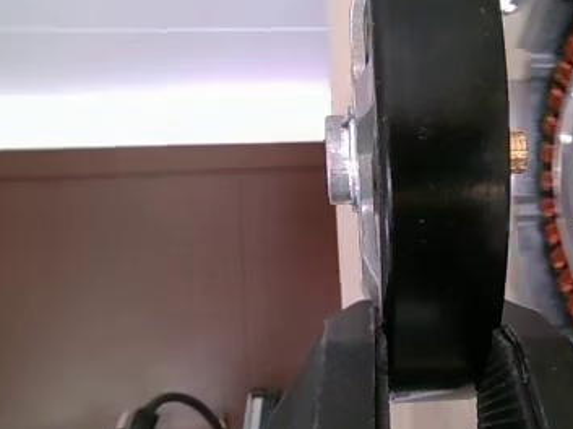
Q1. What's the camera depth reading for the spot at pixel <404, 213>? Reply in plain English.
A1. I'd say 7.4 centimeters.

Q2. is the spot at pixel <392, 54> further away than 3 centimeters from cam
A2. Yes

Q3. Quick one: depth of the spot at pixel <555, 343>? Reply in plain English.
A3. 7.3 centimeters.

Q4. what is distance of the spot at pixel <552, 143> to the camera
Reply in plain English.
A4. Roughly 14.3 centimeters.

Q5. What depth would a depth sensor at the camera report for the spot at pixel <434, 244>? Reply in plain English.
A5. 7.4 centimeters, roughly.

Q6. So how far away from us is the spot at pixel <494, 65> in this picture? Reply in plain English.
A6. 7.5 centimeters, roughly.

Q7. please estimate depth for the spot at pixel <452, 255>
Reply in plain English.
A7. Estimated at 7.5 centimeters.

